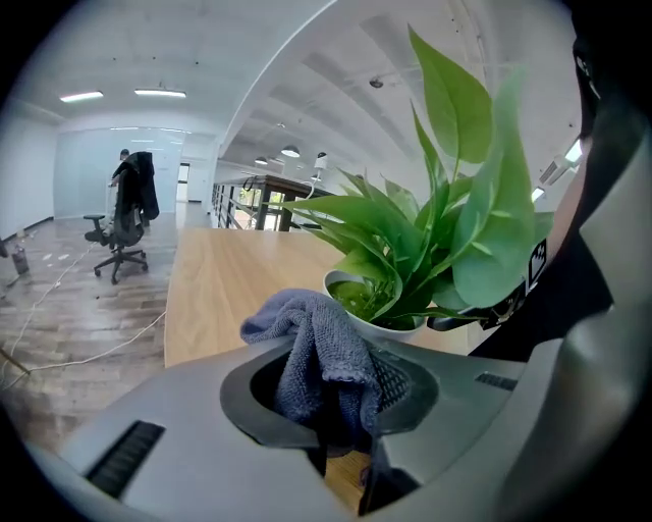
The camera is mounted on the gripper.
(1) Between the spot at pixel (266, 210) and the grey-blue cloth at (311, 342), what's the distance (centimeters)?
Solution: 81.3
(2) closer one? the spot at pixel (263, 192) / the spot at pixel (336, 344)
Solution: spot at pixel (336, 344)
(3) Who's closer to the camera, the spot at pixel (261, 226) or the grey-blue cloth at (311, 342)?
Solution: grey-blue cloth at (311, 342)
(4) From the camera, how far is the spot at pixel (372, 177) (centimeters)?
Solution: 571.5
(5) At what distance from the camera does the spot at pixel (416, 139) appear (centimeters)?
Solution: 342.3
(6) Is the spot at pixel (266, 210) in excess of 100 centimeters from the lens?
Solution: No
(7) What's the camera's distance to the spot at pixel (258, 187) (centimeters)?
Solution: 77.4
